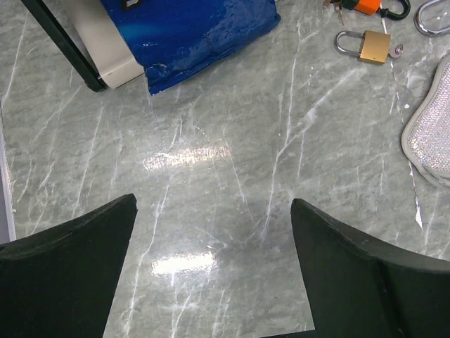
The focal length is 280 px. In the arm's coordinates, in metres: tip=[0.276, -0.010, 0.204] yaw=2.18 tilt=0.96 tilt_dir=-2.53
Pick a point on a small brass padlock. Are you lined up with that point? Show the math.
Small brass padlock: at (375, 45)
Where the gripper would land if lowered vertically: (221, 198)
Offset right in the picture ≈ 0.188 m
Offset up in the picture ≈ 0.189 m
Picture right, in the arm's axes = (cos(yaw), sin(yaw)) = (cos(2.18), sin(2.18)) = (-0.572, 0.820)
Picture up, in the arm's axes = (-sin(yaw), cos(yaw)) = (-0.820, -0.572)
Move = offset right × picture right + offset up × picture up = 0.188 × (-0.572, 0.820) + 0.189 × (-0.820, -0.572) = (-0.263, 0.046) m
Goal = tip + move = (0.276, -0.010) + (-0.263, 0.046) = (0.013, 0.036) m
Length of the move = √((-0.263)² + 0.046²) = 0.267 m
Lined up (within 0.02 m)? 0.267 ≥ 0.02, so no
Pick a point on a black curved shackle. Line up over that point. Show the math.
Black curved shackle: at (384, 13)
Where the gripper would land if lowered vertically: (221, 198)
Offset right in the picture ≈ 0.202 m
Offset up in the picture ≈ 0.232 m
Picture right, in the arm's axes = (cos(yaw), sin(yaw)) = (cos(2.18), sin(2.18)) = (-0.572, 0.820)
Picture up, in the arm's axes = (-sin(yaw), cos(yaw)) = (-0.820, -0.572)
Move = offset right × picture right + offset up × picture up = 0.202 × (-0.572, 0.820) + 0.232 × (-0.820, -0.572) = (-0.306, 0.033) m
Goal = tip + move = (0.276, -0.010) + (-0.306, 0.033) = (-0.030, 0.023) m
Length of the move = √((-0.306)² + 0.033²) = 0.308 m
Already lined up (within 0.02 m)? 0.308 ≥ 0.02, so no
